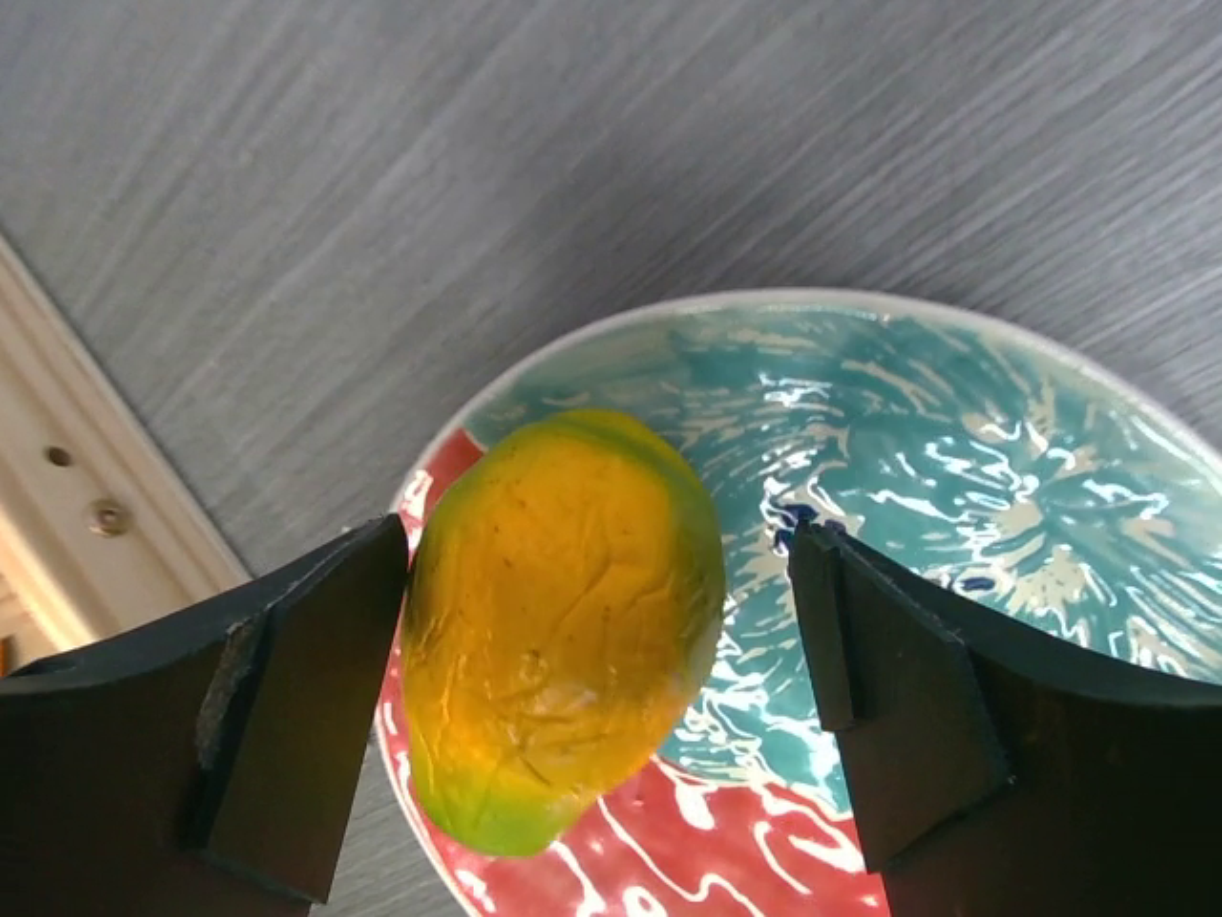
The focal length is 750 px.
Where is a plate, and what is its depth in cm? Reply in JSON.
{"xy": [940, 430], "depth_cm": 14.3}
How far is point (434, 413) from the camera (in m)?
0.203
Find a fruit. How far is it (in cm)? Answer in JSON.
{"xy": [566, 593], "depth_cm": 12.2}
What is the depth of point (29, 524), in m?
0.200
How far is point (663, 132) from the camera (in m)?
0.163
